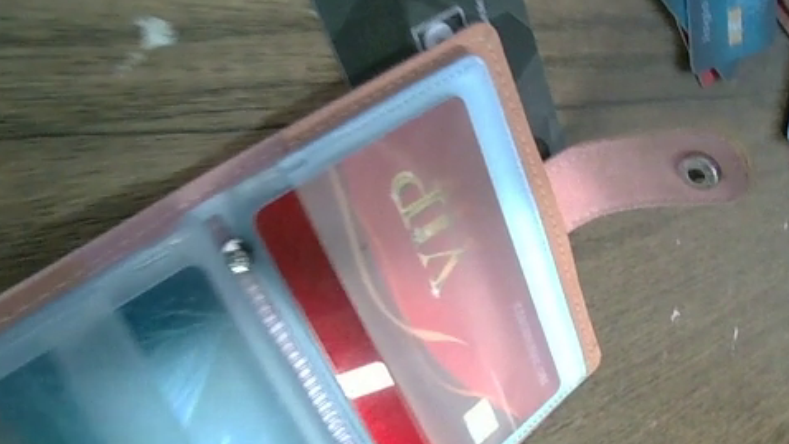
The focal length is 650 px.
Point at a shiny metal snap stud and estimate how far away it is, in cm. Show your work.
Position in the image: (699, 167)
Opposite edges: (685, 155), (715, 185)
Span in the image = √((715 − 685)² + (185 − 155)²) = 42 px
Actual span ≈ 1.0 cm
Distance from the camera = focal length × actual span ÷ span in the image = 650 × 1.0 ÷ 42 = 15.5 cm
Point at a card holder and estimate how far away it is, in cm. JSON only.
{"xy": [316, 340], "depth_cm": 12.7}
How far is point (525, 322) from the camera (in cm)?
16.6
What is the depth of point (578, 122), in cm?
17.8
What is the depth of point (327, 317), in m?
0.128
